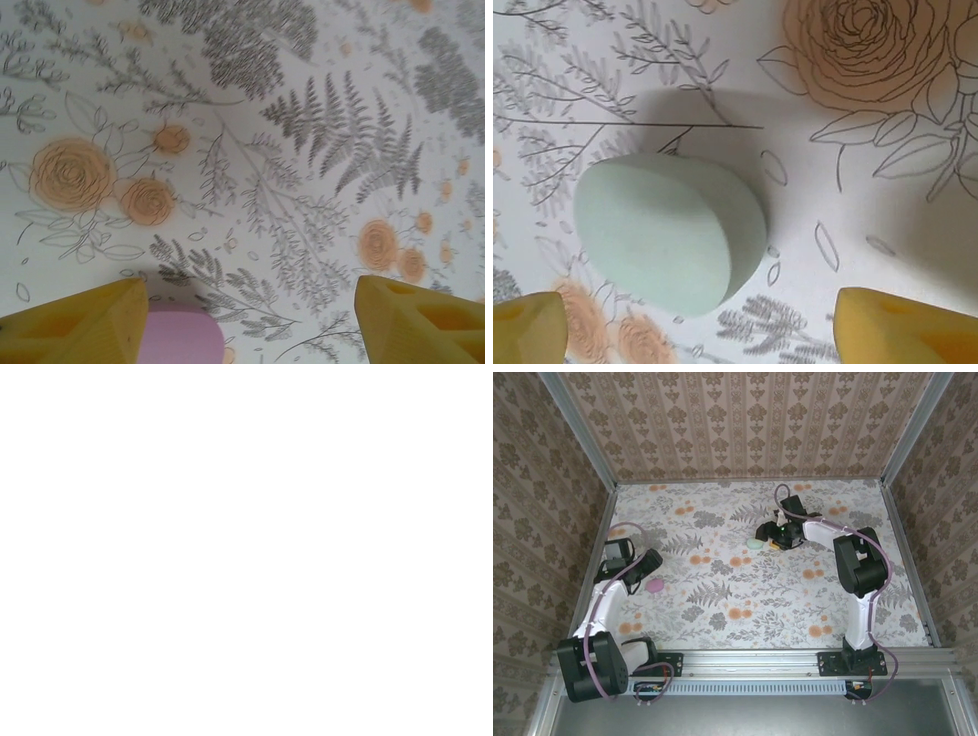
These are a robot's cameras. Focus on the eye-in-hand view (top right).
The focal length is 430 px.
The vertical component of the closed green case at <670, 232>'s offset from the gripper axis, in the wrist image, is 0.5 cm up.
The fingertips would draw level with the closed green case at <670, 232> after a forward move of 2.1 cm.
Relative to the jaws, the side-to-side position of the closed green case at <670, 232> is 0.7 cm left.
